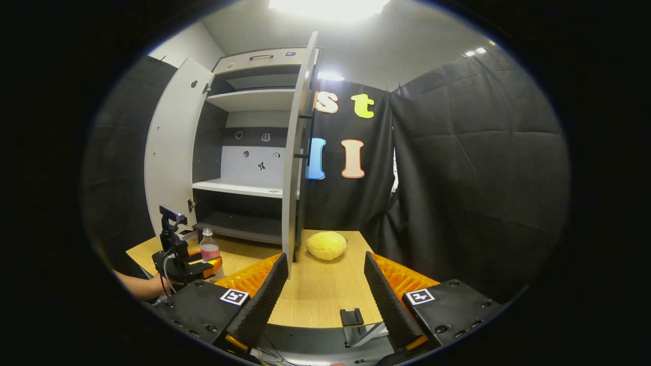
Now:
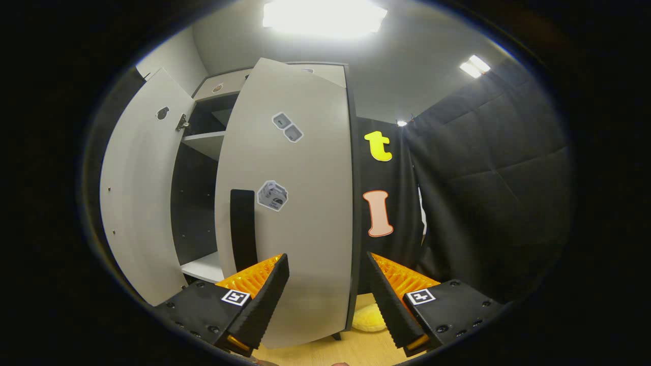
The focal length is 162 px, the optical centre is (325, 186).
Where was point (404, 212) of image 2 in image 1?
[378, 162]
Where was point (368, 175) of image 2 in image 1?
[349, 127]
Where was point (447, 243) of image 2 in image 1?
[410, 194]
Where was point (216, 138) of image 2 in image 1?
[229, 96]
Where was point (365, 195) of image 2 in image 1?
[343, 142]
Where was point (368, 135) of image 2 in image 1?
[355, 96]
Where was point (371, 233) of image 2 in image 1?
[344, 173]
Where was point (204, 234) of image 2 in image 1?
[213, 162]
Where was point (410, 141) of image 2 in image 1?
[393, 104]
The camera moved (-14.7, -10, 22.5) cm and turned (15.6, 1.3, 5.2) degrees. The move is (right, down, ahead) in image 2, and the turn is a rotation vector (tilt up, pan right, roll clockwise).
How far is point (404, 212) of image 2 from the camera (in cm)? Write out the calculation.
In image 1: (378, 162)
Lens distortion: too large to triangulate
Depth by eye ≈ 90.4 cm
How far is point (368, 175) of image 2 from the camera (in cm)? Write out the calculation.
In image 1: (349, 127)
Lens distortion: too large to triangulate
Depth by eye ≈ 94.1 cm
